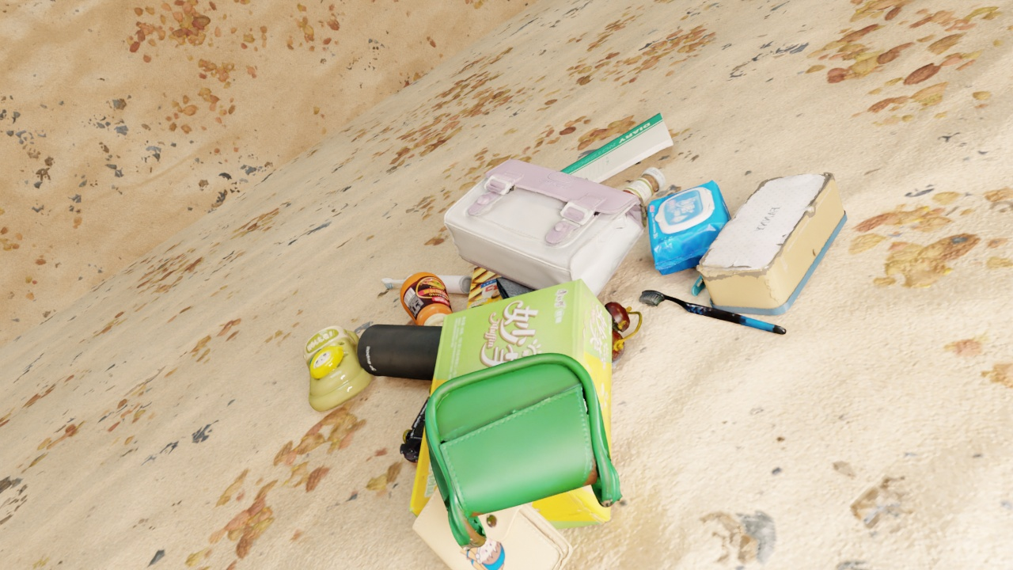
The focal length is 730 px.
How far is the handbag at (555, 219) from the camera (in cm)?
86.2
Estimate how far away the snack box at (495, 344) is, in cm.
65.1
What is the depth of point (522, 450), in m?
0.495
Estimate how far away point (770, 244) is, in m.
0.702
